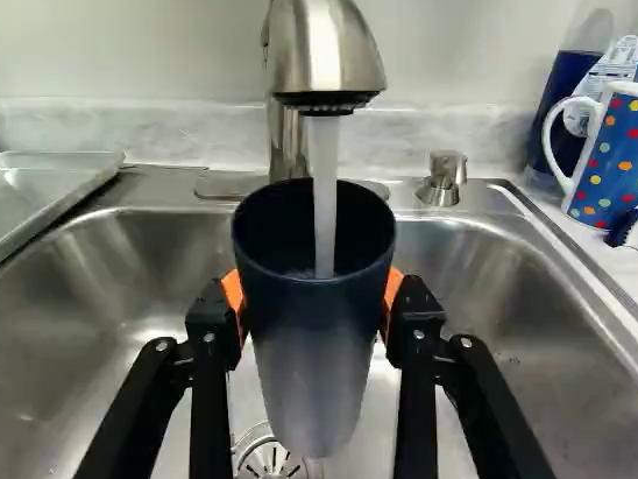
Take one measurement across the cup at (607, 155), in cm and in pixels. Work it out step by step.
Real size ≈ 14.7 cm
Opposite edges: (607, 85), (607, 227)
Size in the image = 227 − 85 = 142 px
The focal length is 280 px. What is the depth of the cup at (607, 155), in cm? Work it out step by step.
Depth = focal length × real size ÷ size in the image = 280 × 14.7 ÷ 142 = 29.0 cm
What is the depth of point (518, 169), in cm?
41.4
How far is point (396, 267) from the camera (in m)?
0.359
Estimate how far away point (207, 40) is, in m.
0.376
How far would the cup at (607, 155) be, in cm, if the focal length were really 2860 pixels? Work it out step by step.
Depth = focal length × real size ÷ size in the image = 2860 × 14.7 ÷ 142 = 296.1 cm
